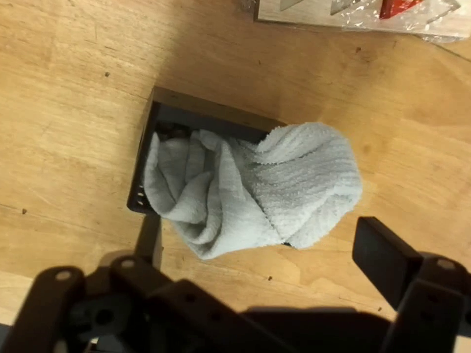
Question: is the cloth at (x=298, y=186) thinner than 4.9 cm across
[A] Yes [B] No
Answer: [B]

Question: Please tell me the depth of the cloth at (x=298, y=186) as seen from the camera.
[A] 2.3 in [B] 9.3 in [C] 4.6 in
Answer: [B]

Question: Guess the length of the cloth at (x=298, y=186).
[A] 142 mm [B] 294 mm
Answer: [A]

